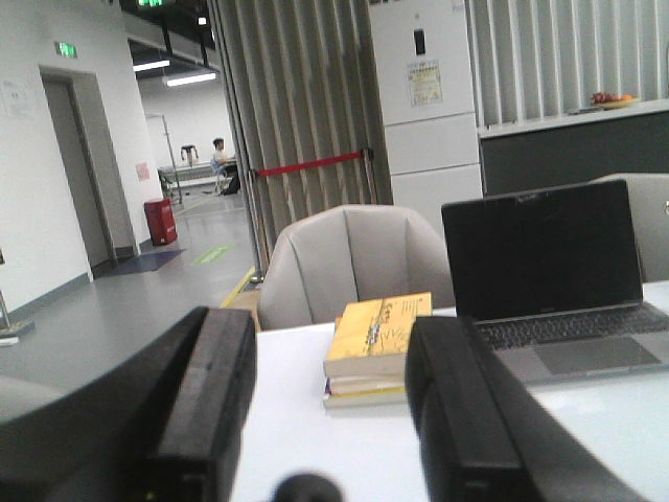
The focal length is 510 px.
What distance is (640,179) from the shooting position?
114.7 cm

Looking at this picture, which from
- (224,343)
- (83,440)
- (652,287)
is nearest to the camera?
(83,440)

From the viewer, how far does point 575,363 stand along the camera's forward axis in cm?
68.5

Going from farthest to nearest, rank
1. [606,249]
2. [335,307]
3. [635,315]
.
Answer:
[335,307], [606,249], [635,315]

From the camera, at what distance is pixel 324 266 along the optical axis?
123.8 centimetres

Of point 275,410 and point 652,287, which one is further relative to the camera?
point 652,287

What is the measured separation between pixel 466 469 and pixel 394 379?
63.2 centimetres

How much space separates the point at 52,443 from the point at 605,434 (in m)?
0.62

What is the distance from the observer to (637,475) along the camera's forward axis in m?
0.49

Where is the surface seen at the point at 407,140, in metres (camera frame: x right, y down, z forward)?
(0.468, -0.568, 3.346)

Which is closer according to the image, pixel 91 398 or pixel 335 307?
pixel 91 398

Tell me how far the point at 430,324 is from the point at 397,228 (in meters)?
1.14

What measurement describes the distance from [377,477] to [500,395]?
20.30 inches

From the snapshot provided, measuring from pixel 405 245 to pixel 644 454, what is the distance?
2.465 ft

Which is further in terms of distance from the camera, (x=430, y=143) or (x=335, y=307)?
(x=430, y=143)

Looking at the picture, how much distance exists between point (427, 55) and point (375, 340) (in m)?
2.82

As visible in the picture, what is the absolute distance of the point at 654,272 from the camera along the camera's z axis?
1.09 m

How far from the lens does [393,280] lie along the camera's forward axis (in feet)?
4.05

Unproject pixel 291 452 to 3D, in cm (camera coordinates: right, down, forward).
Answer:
(-5.2, 26.4, 60.8)

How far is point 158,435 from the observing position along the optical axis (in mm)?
79

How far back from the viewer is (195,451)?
0.250 ft

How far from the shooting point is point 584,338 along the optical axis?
74.7 centimetres

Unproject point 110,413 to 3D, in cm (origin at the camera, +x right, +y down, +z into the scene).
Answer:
(-3.2, 2.6, 7.3)
